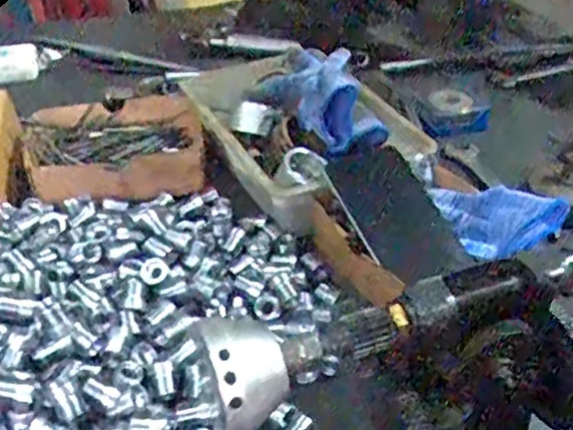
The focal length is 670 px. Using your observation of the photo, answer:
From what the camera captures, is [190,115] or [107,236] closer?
[107,236]

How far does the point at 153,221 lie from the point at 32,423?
0.21 meters

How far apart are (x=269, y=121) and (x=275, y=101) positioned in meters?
0.03

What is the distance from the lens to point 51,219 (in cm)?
59.5

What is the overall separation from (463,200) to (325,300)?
158 millimetres

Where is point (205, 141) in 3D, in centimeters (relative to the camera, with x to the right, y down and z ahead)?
(-8.3, -7.5, 69.3)

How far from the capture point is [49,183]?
25.28 inches

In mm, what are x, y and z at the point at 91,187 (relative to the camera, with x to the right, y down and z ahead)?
(-186, -26, 648)

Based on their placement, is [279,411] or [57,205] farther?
[57,205]

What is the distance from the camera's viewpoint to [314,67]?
0.70 meters

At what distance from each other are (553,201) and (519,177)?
24.1 centimetres

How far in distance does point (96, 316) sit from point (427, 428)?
0.795ft

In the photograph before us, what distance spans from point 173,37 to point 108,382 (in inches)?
25.62

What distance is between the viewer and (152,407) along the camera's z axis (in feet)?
1.46

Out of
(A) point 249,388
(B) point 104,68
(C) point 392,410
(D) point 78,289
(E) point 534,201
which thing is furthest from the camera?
(B) point 104,68

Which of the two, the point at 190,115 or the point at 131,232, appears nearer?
the point at 131,232

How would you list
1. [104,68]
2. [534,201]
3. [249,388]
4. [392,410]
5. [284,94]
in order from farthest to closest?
1. [104,68]
2. [284,94]
3. [534,201]
4. [392,410]
5. [249,388]

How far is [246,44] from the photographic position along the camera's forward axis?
0.90 m

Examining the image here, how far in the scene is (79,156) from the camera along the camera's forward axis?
2.208 feet

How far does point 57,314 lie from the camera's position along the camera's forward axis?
1.489 feet

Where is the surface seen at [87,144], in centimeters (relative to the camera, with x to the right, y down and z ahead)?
(-20.3, -7.2, 69.3)

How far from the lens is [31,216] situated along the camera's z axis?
60.8cm

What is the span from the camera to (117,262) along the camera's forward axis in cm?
55.8
